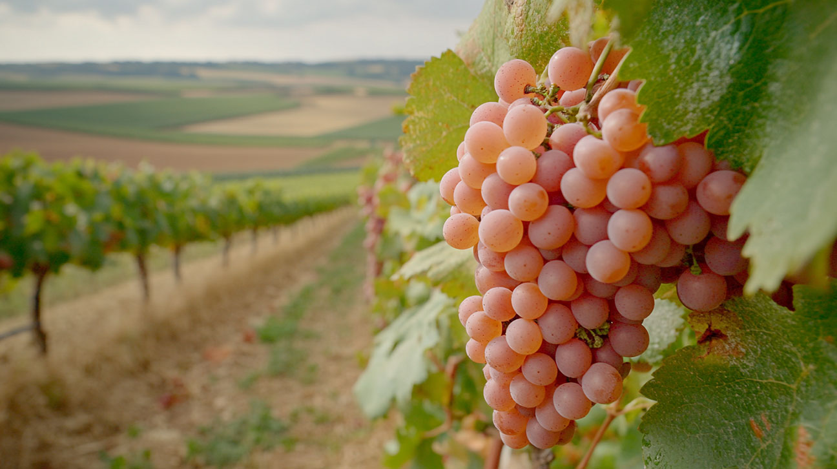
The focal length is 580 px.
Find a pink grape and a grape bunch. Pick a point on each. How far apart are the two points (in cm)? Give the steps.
Pink grape: at (701, 290), depth ≈ 19.6 cm
Grape bunch: at (577, 237), depth ≈ 20.5 cm
Difference in the image plane ≈ 4.3 cm
Depth difference = 20.5 - 19.6 = 0.9 cm
Total distance = √(difference in the image plane² + depth difference²) = √(4.3² + 0.9²) = 4.4 cm
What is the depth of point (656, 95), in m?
0.183
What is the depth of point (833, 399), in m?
0.189
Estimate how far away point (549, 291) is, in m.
0.207
